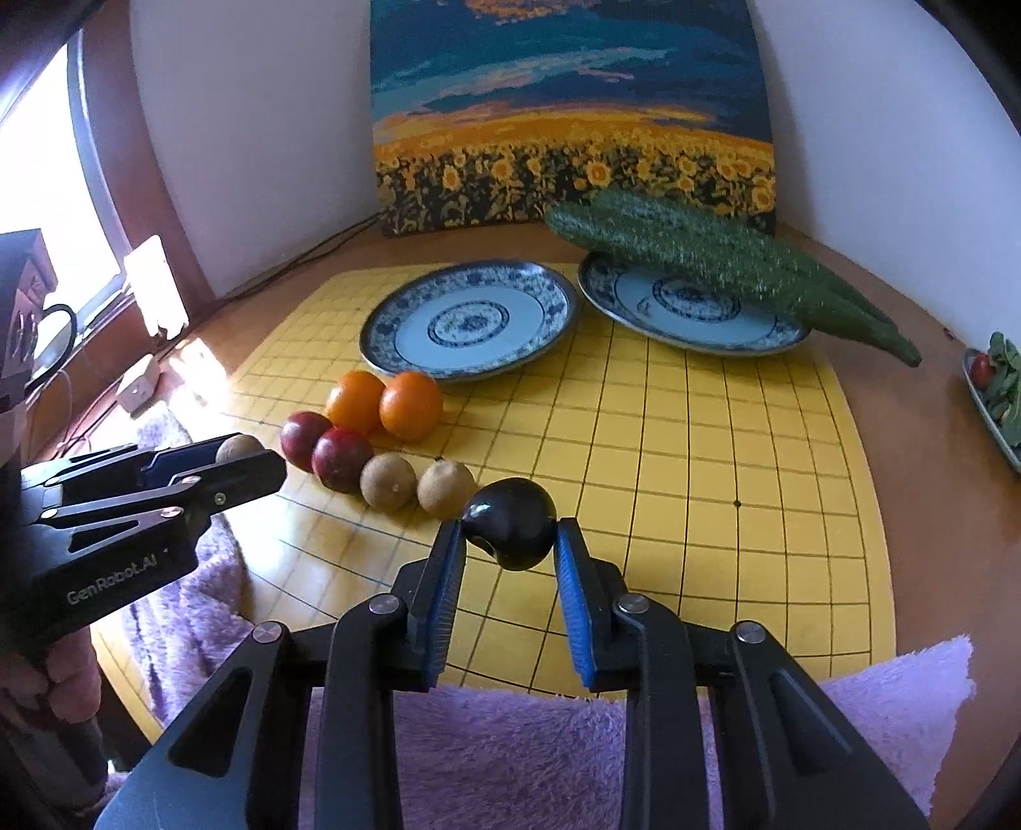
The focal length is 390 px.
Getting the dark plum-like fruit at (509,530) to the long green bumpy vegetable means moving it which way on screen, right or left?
right
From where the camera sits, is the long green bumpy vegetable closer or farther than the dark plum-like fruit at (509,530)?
farther
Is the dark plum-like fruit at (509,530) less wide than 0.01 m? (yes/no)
no
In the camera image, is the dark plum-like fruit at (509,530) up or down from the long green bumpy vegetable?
down
